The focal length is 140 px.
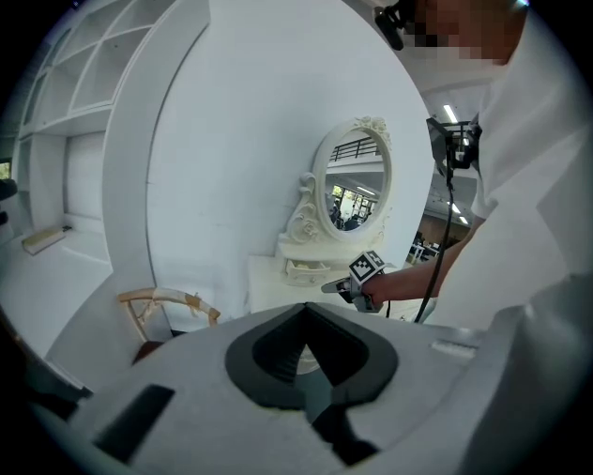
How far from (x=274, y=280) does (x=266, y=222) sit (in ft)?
0.935

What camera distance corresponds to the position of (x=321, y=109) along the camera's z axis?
54.6 cm

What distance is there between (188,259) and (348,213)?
0.947m

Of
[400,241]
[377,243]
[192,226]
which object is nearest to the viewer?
[192,226]

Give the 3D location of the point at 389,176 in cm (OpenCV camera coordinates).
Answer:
(62.1, -41.3, 79.9)

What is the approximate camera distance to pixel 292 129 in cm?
55.5

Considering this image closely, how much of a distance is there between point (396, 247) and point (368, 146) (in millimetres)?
872

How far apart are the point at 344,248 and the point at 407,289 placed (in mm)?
575

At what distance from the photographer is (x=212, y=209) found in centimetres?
59.3

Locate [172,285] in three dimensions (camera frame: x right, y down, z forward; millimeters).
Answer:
(-711, 275, 638)

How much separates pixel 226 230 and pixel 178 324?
841mm

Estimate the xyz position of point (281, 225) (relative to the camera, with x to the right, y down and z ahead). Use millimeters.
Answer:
(-74, -60, 713)

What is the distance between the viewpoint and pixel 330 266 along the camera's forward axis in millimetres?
727

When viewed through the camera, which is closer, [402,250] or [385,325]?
[385,325]

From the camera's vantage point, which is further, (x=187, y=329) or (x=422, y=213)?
(x=422, y=213)

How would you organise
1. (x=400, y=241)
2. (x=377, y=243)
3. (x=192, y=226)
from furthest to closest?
1. (x=400, y=241)
2. (x=377, y=243)
3. (x=192, y=226)

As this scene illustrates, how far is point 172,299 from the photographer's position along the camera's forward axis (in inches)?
16.56

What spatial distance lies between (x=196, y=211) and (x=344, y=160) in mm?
818

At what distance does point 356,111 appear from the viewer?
0.586 metres

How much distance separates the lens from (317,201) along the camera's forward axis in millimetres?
648

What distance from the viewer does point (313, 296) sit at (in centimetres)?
53.0

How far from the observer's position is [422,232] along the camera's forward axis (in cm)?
499.9

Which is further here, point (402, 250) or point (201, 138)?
point (402, 250)
